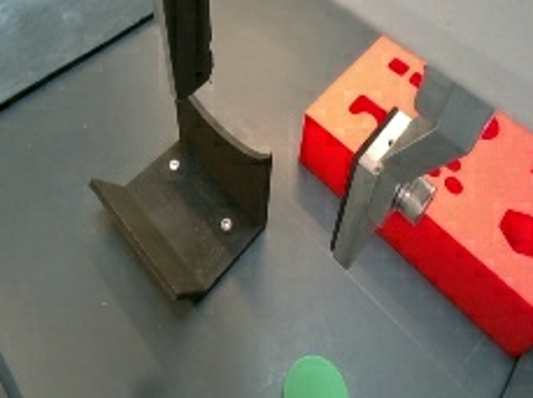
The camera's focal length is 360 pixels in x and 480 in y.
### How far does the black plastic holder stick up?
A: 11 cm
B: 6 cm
B

